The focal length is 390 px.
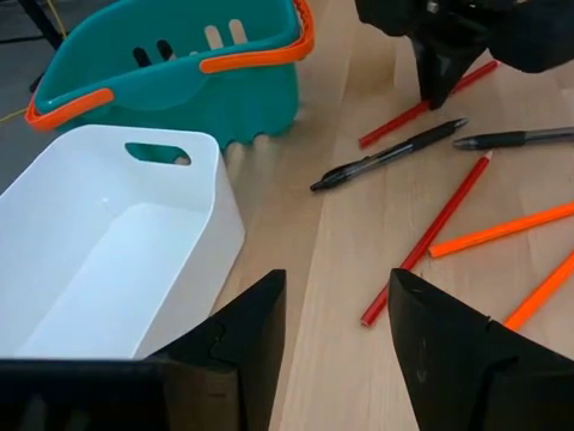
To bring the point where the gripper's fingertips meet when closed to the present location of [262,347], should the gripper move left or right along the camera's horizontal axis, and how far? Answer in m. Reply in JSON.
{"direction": "left", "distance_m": 0.020}

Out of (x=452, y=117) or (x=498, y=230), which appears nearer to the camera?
(x=498, y=230)

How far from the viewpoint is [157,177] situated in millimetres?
307

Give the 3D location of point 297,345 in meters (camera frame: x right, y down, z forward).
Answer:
(0.006, 0.079, 0.236)

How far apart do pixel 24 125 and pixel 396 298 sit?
8.613ft

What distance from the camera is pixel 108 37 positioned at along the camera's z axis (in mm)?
384

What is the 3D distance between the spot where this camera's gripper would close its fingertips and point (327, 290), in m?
0.149

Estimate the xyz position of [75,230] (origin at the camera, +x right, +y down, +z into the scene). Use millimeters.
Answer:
(-161, 12, 301)

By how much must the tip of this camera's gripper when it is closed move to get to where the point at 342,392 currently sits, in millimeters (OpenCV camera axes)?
(16, 79, 105)

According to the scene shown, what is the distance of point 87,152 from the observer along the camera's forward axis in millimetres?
295

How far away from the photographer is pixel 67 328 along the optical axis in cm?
27.6

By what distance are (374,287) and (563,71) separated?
0.899ft

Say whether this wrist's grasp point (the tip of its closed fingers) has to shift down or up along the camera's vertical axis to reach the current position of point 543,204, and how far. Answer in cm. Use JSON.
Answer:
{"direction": "up", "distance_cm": 2.8}

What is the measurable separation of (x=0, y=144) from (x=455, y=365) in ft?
8.566

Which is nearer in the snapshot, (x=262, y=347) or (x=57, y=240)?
(x=262, y=347)

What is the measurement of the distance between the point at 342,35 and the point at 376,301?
339 mm

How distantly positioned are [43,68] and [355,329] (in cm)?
306.7

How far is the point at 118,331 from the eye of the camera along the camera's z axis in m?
0.267

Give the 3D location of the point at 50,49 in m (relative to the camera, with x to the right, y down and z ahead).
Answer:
(-1.654, -1.161, 2.780)

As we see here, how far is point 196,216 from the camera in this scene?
31.7cm

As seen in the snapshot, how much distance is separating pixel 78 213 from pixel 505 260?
30.6 centimetres

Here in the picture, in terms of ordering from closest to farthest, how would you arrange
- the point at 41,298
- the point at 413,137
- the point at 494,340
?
the point at 494,340, the point at 41,298, the point at 413,137

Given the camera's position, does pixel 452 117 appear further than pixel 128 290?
Yes

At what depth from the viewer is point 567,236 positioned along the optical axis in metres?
0.239

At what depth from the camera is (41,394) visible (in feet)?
0.117

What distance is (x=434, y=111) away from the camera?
0.337 meters

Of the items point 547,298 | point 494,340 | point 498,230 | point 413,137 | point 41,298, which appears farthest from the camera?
point 413,137
